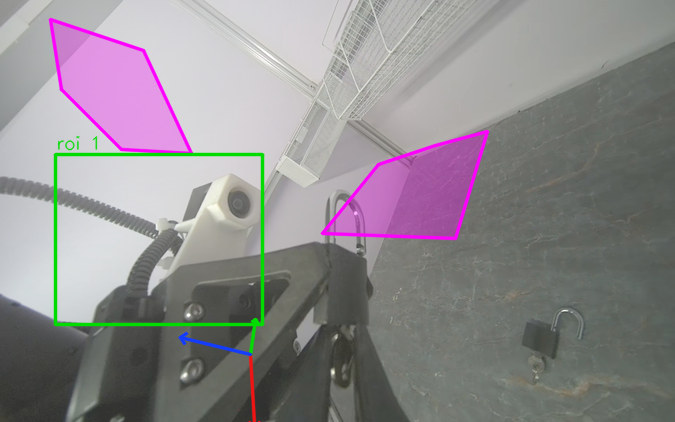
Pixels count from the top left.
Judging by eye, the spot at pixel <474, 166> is 54.5 cm from the camera.
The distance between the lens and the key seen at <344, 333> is 9.1 cm.
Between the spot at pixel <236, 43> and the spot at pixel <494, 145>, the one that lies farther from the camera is the spot at pixel <236, 43>.
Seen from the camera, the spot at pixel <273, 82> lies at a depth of 74.8 cm.
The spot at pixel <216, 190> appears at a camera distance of 16.3 cm.
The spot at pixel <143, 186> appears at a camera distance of 60.5 cm.
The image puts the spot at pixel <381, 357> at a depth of 51.7 cm.
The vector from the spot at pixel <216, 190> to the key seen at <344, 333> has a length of 12.6 cm.
